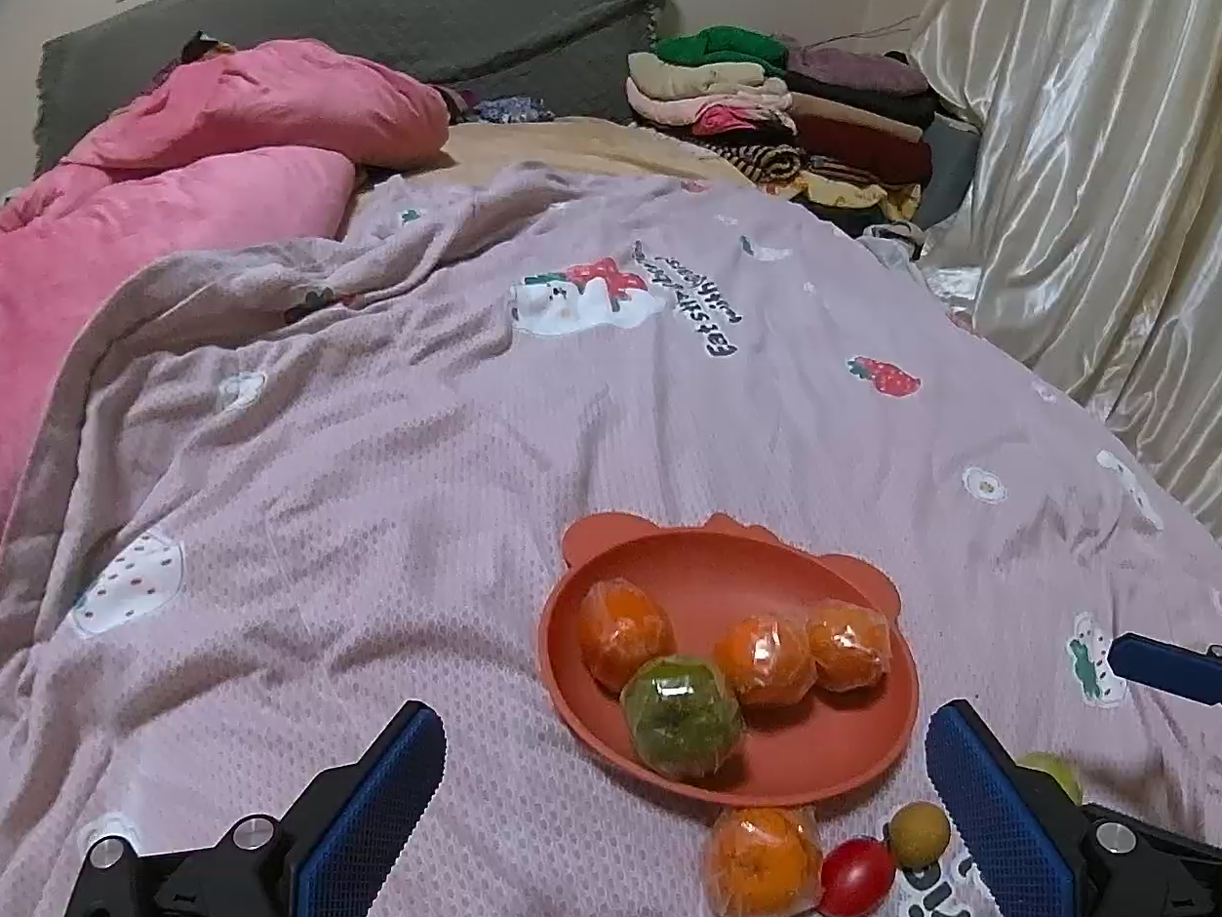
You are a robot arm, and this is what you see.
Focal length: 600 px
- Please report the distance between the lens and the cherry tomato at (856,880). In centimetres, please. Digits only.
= 18
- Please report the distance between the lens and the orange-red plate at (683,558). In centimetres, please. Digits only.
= 28
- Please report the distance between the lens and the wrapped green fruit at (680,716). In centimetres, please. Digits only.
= 18
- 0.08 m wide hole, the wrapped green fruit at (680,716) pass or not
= yes
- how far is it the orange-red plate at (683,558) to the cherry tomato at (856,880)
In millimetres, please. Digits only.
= 158
